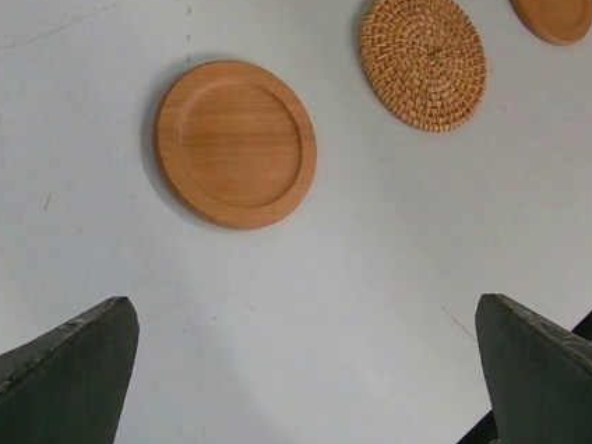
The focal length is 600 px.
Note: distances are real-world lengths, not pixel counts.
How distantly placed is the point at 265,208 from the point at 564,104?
26.6 cm

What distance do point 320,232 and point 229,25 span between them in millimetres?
123

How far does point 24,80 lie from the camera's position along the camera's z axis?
0.916ft

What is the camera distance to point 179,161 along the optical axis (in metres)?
0.30

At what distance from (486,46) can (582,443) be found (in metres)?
0.37

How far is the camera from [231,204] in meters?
0.31

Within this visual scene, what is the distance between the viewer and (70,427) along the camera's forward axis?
10.8 centimetres

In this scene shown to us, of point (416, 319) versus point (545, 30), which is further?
point (545, 30)

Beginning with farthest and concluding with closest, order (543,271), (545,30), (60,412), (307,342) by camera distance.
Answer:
(545,30), (543,271), (307,342), (60,412)

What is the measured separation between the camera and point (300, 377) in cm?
31.6

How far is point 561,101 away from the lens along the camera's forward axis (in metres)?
0.45

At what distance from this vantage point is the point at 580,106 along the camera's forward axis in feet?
1.49

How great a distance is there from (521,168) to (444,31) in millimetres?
108

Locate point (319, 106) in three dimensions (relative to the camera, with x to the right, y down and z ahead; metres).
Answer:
(0.014, -0.066, 0.348)

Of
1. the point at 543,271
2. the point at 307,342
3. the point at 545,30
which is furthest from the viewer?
the point at 545,30

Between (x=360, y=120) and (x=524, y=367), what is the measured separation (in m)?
0.26

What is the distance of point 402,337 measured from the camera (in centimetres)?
34.9

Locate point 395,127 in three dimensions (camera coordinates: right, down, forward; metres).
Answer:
(0.062, -0.058, 0.370)

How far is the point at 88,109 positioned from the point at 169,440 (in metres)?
0.16

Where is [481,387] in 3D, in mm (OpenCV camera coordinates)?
(116, 103, 369)

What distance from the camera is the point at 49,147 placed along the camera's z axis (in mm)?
279

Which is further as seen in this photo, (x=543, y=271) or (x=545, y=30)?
(x=545, y=30)
